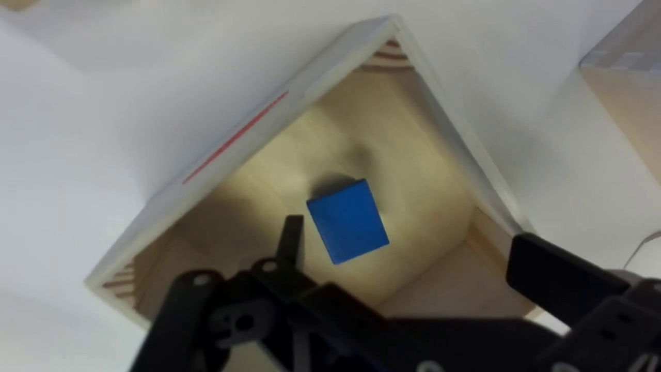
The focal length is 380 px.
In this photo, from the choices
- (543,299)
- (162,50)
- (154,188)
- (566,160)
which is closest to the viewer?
(543,299)

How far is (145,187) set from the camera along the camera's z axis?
18.1 centimetres

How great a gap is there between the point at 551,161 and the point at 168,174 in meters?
0.20

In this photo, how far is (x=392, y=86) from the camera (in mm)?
175

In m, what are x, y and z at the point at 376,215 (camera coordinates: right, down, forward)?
(0.021, 0.013, 0.180)

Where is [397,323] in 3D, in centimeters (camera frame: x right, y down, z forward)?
(1.6, 3.3, 9.2)

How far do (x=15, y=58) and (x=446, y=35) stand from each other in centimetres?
18.3

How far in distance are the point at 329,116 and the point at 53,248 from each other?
0.491ft

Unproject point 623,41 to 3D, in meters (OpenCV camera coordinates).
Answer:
(0.132, -0.066, 0.172)

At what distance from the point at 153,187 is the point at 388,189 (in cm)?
11.5

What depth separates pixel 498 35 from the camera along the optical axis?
17.6 centimetres

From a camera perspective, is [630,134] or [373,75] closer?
[373,75]

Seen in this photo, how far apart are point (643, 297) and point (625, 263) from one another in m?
0.16

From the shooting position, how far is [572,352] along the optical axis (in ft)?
0.24

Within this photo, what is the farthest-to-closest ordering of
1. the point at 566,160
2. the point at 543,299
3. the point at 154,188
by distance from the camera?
the point at 566,160 → the point at 154,188 → the point at 543,299

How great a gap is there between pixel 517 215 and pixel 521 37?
86 mm

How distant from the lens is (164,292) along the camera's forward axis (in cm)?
15.0

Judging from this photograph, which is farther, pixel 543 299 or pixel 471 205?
pixel 471 205

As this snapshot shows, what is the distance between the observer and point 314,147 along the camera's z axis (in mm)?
182

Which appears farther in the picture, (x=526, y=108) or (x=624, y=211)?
(x=624, y=211)

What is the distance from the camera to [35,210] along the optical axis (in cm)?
17.8

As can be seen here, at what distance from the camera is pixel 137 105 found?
16.7 cm

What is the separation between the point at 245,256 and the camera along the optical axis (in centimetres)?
19.8
